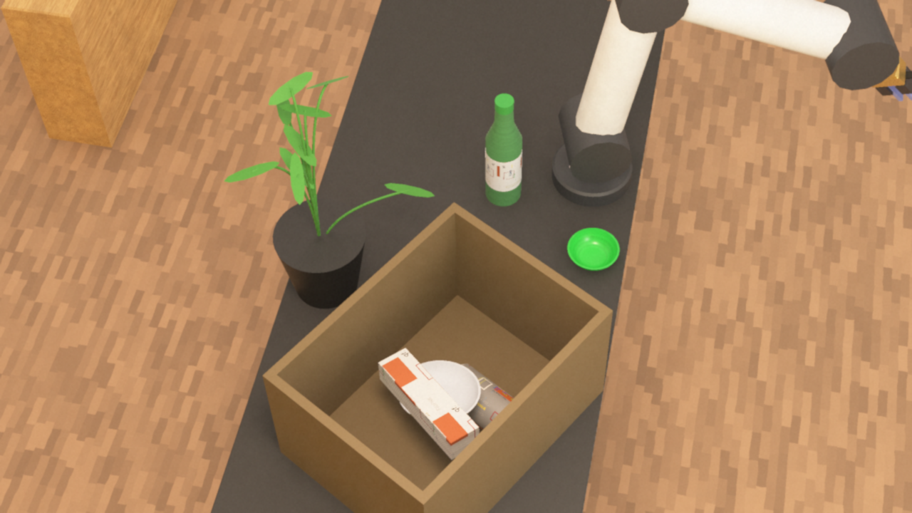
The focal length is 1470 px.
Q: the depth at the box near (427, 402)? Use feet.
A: approximately 7 feet
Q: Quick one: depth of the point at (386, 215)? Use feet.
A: approximately 8 feet
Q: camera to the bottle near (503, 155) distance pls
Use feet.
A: approximately 8 feet
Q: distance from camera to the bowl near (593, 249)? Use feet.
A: approximately 8 feet
